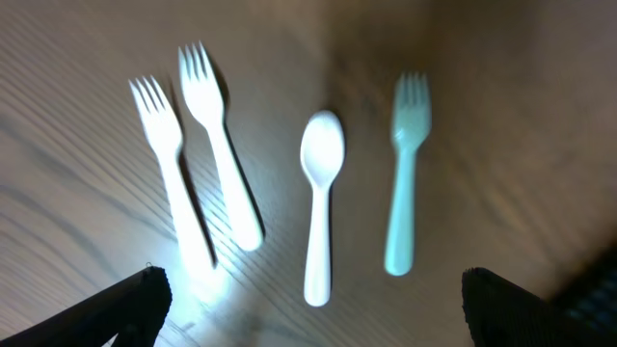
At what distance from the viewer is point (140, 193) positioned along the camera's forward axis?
0.252m

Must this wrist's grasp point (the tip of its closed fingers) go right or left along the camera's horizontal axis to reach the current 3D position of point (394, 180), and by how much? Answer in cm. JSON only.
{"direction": "right", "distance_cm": 6.8}

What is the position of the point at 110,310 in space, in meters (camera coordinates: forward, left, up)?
(0.071, 0.046, -0.031)

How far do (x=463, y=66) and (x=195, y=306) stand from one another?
29.6 centimetres

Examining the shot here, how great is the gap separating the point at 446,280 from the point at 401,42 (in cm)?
20.2

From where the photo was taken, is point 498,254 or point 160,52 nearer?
point 160,52

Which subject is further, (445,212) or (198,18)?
(445,212)

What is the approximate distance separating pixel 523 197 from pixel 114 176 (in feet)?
1.099

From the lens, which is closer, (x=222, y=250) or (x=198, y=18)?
(x=198, y=18)

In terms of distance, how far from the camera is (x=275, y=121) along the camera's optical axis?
0.800ft

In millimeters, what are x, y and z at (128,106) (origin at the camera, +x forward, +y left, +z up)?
(239, 141, 52)

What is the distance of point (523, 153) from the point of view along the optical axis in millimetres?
253

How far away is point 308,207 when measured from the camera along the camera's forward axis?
257 millimetres

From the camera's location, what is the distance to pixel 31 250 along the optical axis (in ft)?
0.851

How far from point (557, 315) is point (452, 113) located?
0.680 feet

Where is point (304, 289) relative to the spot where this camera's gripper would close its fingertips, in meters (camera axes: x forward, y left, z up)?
(0.175, 0.005, -0.066)

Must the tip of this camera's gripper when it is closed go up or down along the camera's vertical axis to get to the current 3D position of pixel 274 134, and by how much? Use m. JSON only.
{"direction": "up", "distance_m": 0.065}

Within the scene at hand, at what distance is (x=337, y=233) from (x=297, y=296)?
67mm

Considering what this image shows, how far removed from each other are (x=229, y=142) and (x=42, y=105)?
145mm

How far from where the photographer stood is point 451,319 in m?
0.279

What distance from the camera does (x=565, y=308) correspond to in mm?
263

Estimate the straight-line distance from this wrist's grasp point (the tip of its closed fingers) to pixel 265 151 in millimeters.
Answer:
165

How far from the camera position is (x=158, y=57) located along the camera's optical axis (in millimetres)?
233

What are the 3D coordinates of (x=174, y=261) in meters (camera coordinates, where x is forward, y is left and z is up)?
(0.263, 0.115, -0.074)

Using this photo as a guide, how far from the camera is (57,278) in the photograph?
0.264 metres
